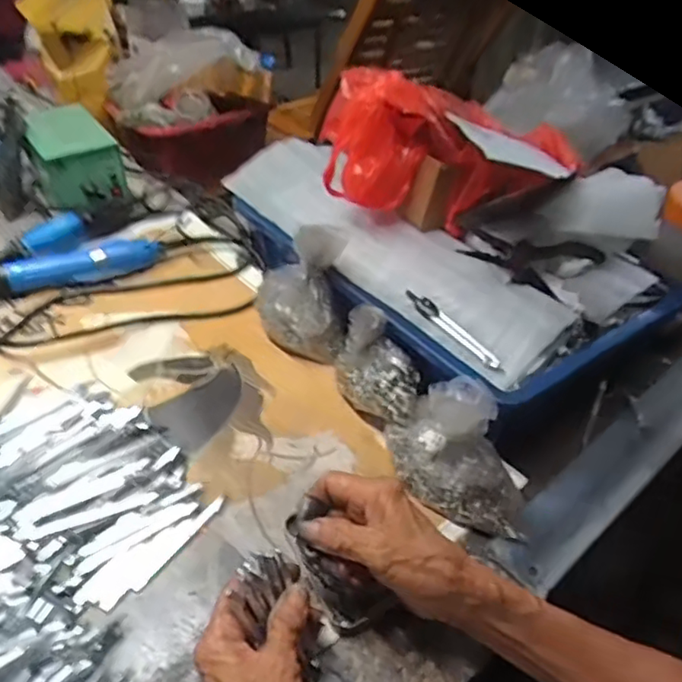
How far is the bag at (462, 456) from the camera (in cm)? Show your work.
Edges: (460, 376), (504, 537)
Actual size ≈ 12.5 cm
Size in the image = √((504 − 460)² + (537 − 376)²) = 167 px
Focal length ≈ 610 px
Distance from the camera = focal length × actual size ÷ size in the image = 610 × 12.5 ÷ 167 = 45.7 cm
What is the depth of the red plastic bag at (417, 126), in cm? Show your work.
Edges: (340, 83), (579, 169)
Actual size ≈ 25.0 cm
Size in the image = √((579 − 340)² + (169 − 83)²) = 254 px
Distance from the camera = focal length × actual size ÷ size in the image = 610 × 25.0 ÷ 254 = 60.0 cm
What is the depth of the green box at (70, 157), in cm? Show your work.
Edges: (61, 105), (89, 209)
Actual size ≈ 14.7 cm
Size in the image = √((89 − 61)² + (209 − 105)²) = 108 px
Distance from the camera = focal length × actual size ÷ size in the image = 610 × 14.7 ÷ 108 = 83.0 cm
